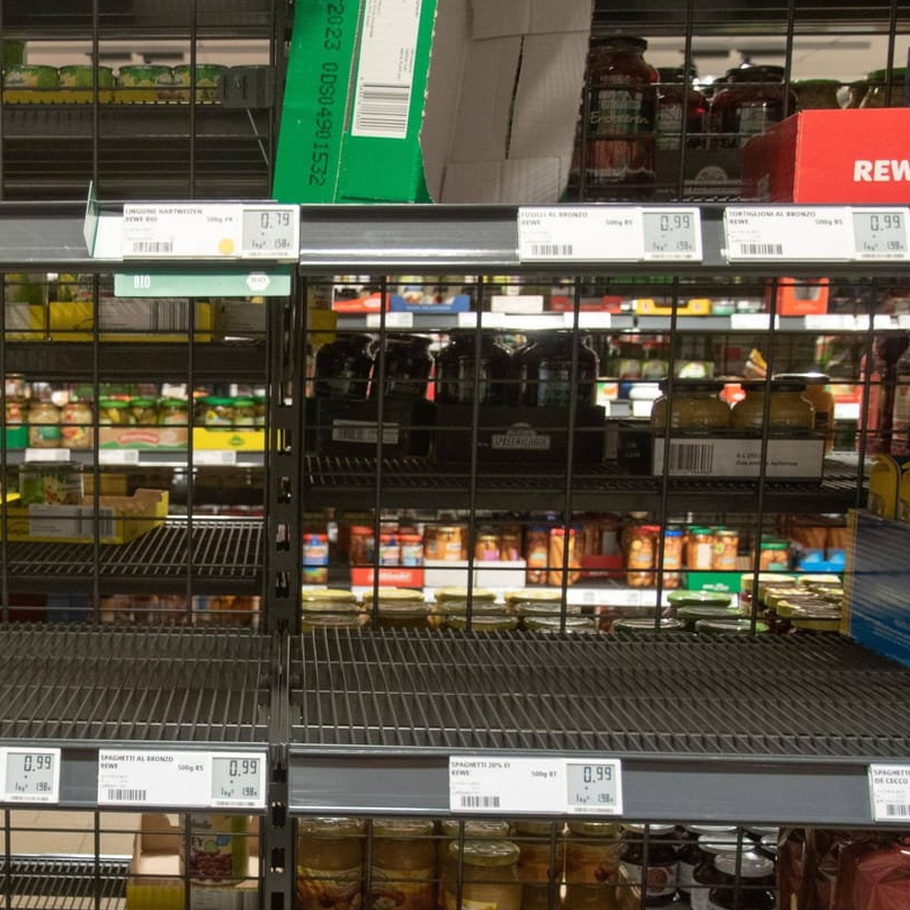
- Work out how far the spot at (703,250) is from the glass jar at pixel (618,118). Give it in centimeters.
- Roughly 40.0cm in a straight line.
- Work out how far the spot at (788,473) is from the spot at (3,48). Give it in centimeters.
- Roughly 120.3cm in a straight line.
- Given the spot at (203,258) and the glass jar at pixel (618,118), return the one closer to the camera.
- The spot at (203,258) is closer to the camera.
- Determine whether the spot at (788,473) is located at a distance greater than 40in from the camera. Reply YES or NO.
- YES.
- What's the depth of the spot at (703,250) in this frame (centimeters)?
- 134.1cm or so.
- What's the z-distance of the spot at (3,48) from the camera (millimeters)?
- It's 2298mm away.
